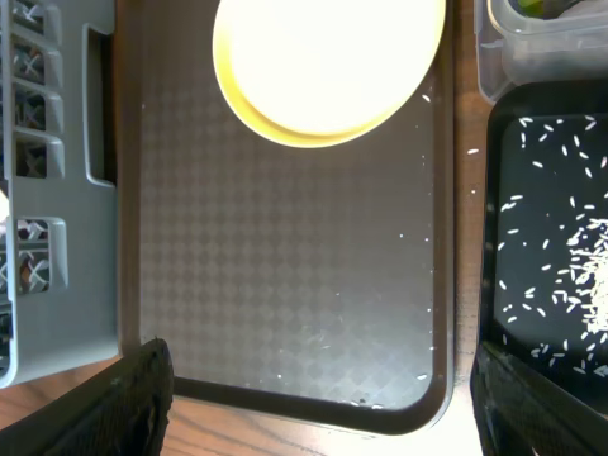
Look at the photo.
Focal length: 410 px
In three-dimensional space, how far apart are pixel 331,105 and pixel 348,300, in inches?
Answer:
6.0 in
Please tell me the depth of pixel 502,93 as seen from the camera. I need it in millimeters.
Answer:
274 mm
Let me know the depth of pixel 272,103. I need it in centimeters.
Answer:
33.9 cm
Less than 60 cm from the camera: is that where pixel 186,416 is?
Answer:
yes
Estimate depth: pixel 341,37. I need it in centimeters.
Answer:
31.7 cm
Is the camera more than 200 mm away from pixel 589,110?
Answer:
yes
